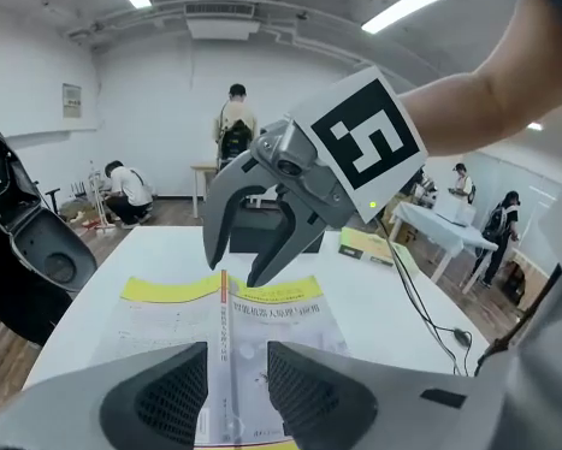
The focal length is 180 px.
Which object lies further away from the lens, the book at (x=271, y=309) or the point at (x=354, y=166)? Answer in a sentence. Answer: Of the pair the book at (x=271, y=309) and the point at (x=354, y=166), the one farther out is the book at (x=271, y=309).
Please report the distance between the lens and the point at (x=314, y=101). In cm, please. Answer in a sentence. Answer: The point at (x=314, y=101) appears at a camera distance of 10.9 cm.
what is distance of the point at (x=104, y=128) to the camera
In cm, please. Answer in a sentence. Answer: The point at (x=104, y=128) appears at a camera distance of 216.2 cm.
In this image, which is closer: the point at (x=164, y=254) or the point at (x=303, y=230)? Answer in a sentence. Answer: Looking at the point at (x=164, y=254) and the point at (x=303, y=230), what sits nearer the lens is the point at (x=303, y=230).
